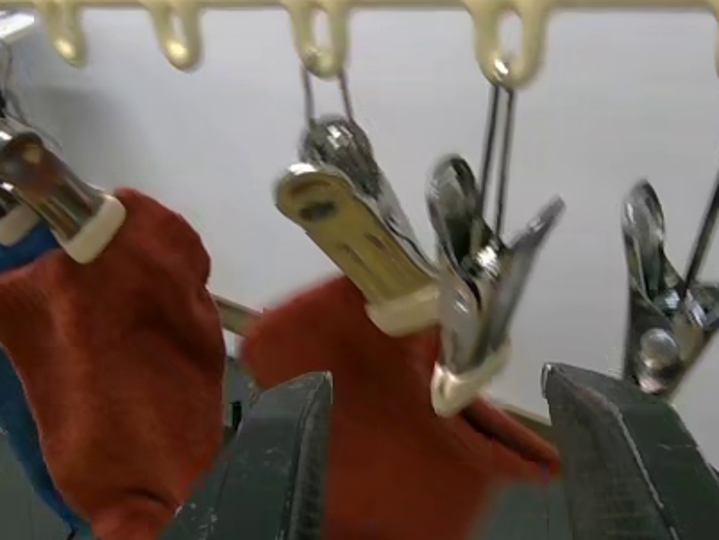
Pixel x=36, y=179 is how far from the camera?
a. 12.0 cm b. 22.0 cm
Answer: b.
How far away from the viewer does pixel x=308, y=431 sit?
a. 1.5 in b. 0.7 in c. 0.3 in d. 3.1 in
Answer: d.
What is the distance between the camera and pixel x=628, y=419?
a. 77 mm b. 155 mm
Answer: a.
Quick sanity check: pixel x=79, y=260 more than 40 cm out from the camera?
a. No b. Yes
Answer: a.
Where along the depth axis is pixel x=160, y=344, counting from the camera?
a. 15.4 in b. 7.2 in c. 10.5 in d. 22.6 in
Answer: c.
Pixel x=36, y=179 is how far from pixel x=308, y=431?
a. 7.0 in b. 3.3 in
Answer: a.
